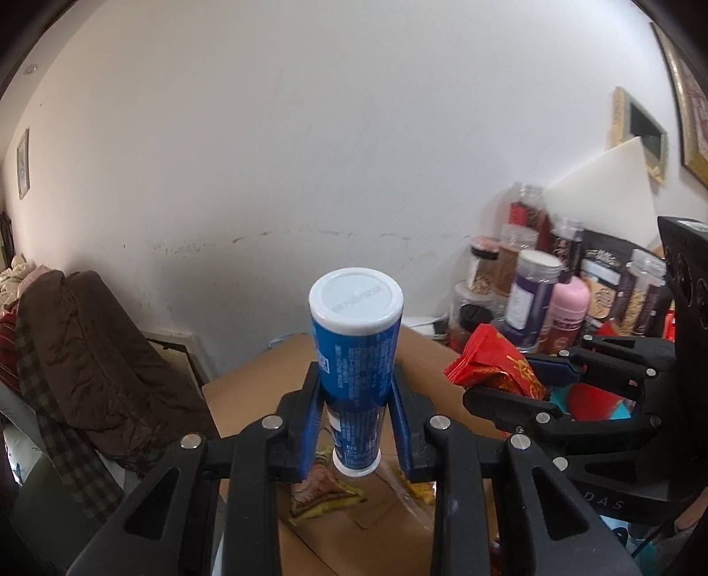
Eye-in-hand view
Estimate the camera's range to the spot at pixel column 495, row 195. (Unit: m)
Around 0.408 m.
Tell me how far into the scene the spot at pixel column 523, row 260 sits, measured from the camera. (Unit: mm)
Around 278 mm.
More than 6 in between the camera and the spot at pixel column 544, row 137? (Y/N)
Y.
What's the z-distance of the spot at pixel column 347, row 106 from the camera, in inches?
Around 14.7 in.
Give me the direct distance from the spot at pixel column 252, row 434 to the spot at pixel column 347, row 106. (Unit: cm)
Around 47.4 cm.
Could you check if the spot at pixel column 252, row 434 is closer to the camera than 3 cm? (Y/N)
N.
